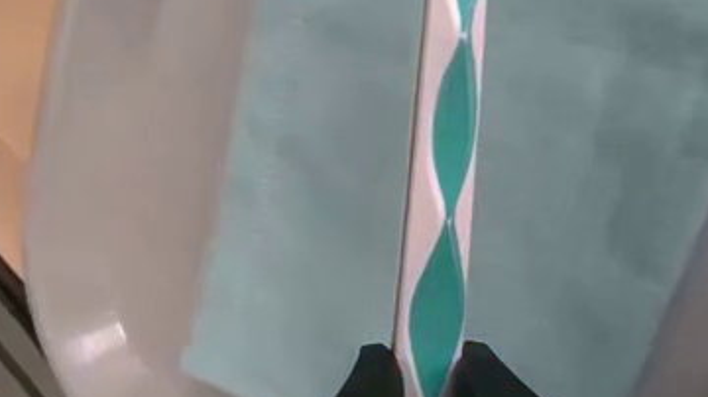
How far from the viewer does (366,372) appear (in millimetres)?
88

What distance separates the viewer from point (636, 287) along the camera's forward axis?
0.127 metres

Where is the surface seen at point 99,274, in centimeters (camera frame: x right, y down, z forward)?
(-8.7, 2.6, 21.7)

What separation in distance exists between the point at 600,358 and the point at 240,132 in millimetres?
111

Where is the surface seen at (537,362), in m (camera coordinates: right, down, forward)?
(0.042, 0.037, 0.141)

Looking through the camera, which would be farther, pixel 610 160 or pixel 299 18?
pixel 299 18

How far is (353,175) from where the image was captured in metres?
0.164

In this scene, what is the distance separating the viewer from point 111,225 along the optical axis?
0.212m

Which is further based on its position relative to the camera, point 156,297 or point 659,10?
point 156,297

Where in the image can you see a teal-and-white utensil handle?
[441,201]

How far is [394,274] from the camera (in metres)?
0.160

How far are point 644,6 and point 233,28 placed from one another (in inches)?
4.13

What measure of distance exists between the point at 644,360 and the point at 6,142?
0.253m

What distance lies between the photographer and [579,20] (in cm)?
12.9

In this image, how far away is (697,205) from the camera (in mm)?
120

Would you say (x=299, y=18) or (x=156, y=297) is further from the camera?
(x=156, y=297)

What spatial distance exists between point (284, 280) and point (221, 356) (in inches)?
1.57

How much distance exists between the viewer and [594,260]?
0.132 m
